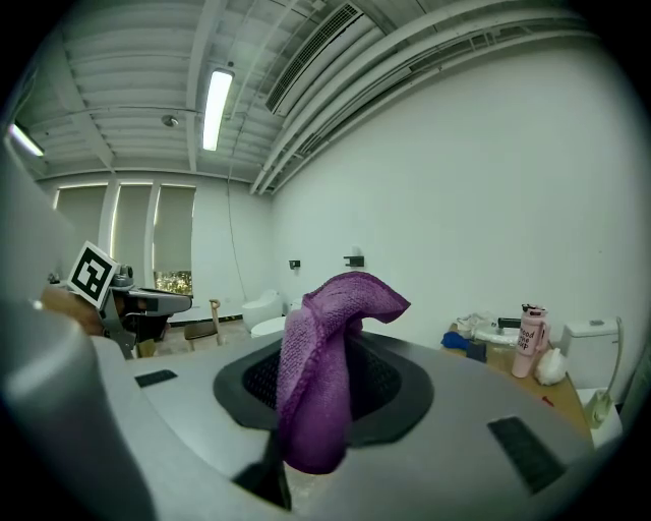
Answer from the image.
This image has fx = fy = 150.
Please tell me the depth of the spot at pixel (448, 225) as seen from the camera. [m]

0.798 m.

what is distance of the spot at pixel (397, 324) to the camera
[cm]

107.7 cm.

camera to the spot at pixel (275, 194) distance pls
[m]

3.032 m.

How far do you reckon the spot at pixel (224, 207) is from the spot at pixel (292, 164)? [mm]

1542 mm.

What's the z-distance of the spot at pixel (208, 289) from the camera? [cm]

235.2 cm.

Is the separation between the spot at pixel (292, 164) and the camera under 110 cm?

No.

